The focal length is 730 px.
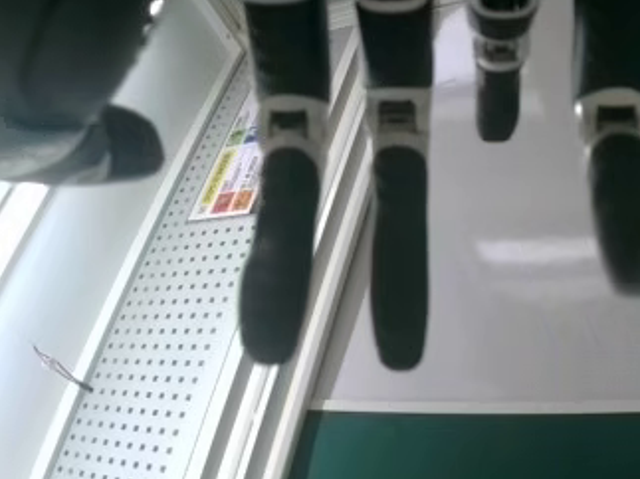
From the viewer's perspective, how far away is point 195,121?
4.608 ft

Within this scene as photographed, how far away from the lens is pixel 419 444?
0.716 metres

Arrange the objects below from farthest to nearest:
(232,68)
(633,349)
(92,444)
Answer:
1. (232,68)
2. (92,444)
3. (633,349)

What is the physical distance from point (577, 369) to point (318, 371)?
12.03 inches

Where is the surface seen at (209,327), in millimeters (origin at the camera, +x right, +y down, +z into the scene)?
(-154, 123, 1004)

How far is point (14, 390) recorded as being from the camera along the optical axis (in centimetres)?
98.9

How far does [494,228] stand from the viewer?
825 millimetres

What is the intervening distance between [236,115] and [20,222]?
474 mm

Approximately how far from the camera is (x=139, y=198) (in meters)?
1.243

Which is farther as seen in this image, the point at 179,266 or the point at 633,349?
the point at 179,266

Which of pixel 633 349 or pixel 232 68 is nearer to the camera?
pixel 633 349

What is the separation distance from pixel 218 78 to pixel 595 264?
0.971 m

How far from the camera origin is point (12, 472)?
96.8 centimetres

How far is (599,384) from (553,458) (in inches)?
3.22

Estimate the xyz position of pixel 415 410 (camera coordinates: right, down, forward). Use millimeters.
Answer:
(95, 179, 743)

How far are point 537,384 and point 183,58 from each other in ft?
3.280

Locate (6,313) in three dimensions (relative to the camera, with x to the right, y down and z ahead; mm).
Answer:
(-448, 114, 992)

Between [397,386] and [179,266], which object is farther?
[179,266]

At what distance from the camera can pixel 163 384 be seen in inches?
38.81

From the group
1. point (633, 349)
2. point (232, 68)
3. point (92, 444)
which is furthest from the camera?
point (232, 68)

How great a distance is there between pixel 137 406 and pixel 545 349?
572 millimetres

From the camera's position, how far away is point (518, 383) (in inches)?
27.33

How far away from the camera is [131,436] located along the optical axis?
3.149 ft
